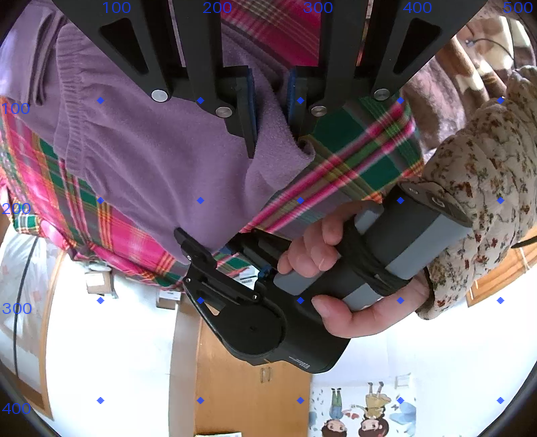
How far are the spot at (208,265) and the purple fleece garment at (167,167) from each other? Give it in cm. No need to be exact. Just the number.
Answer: 8
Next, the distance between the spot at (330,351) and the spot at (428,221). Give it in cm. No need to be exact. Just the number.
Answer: 9
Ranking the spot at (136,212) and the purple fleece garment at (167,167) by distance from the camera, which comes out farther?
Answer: spot at (136,212)
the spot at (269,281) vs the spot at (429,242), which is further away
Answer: spot at (269,281)
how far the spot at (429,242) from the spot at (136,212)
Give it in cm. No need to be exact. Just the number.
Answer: 23
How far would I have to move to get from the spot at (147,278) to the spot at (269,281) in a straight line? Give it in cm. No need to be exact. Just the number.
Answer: 44
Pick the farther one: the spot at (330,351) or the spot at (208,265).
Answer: spot at (208,265)
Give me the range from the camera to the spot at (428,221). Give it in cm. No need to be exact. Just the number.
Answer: 6
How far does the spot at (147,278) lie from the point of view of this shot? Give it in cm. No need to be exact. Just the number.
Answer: 42
